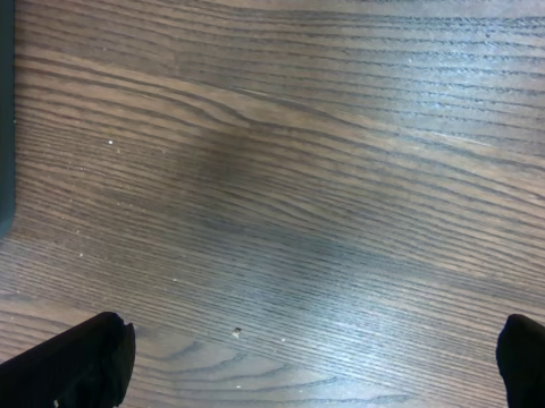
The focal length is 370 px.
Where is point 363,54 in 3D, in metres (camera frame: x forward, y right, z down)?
(0.183, 0.046, -0.075)

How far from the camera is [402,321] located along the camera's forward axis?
219 mm

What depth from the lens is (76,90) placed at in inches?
8.54

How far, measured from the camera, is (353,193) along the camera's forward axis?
203 mm

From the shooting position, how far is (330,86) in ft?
0.623

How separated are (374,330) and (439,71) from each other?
15.4 centimetres

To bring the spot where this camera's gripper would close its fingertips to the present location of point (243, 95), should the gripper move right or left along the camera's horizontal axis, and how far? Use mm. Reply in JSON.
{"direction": "left", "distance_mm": 22}

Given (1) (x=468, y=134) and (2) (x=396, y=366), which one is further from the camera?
(2) (x=396, y=366)

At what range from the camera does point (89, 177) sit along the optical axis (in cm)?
23.1

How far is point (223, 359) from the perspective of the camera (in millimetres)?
251

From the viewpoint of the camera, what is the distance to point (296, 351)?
23.8cm

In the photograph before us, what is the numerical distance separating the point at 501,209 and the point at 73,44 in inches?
9.85

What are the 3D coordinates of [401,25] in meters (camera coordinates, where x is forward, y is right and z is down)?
(0.176, 0.063, -0.088)

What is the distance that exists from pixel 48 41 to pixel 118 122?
0.184 ft

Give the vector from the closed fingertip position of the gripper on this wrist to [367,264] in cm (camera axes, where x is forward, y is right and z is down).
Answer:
(11.8, 4.9, 0.2)

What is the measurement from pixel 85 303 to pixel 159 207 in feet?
0.302

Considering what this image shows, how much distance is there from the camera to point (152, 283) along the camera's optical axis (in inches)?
9.61

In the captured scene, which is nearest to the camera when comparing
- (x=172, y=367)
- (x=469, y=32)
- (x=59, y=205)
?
(x=469, y=32)

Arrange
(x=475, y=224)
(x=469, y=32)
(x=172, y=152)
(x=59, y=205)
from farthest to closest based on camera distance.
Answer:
(x=59, y=205) → (x=172, y=152) → (x=475, y=224) → (x=469, y=32)

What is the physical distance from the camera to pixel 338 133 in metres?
0.196

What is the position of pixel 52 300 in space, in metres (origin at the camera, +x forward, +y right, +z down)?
(0.264, -0.149, 0.066)

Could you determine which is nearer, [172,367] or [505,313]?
[505,313]

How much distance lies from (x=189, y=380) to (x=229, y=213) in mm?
129

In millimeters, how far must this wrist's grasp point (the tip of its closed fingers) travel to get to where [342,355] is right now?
157

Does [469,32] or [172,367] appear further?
[172,367]

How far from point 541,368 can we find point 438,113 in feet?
0.462

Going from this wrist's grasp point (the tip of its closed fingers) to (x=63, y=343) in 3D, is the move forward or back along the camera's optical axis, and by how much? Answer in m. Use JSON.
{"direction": "back", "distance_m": 0.017}
